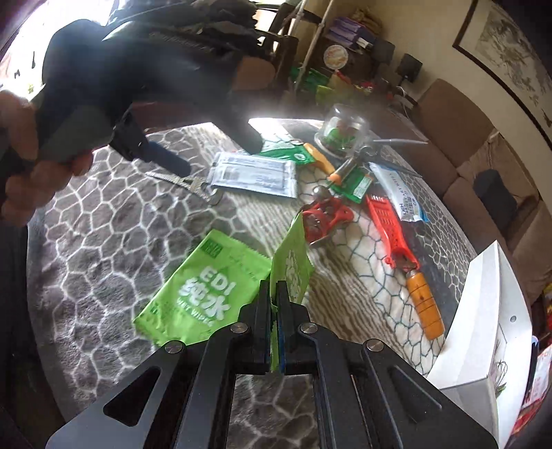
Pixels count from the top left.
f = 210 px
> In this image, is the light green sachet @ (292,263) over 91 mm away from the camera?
Yes
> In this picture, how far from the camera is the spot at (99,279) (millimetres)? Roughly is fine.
141
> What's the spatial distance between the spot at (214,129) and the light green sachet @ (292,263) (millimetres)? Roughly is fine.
273
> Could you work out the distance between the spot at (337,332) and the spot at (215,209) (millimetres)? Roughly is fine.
180
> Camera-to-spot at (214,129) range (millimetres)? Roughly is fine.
316
